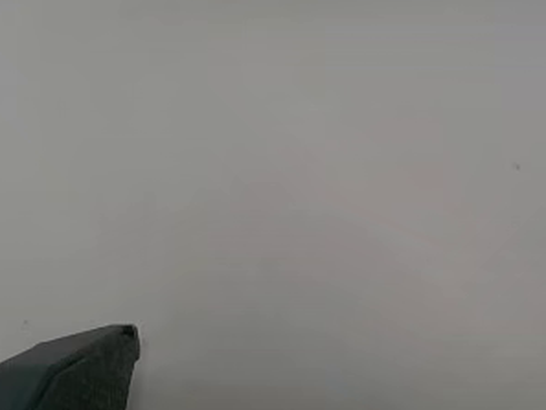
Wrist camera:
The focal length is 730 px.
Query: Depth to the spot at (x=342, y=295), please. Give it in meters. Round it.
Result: 0.12 m
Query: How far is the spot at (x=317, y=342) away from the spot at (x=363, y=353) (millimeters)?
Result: 7 mm
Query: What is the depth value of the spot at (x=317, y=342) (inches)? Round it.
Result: 4 in
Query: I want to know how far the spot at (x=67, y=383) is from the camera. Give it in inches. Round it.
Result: 3 in
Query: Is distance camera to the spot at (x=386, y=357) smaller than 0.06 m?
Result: no
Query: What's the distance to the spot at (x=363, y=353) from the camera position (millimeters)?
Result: 111 mm
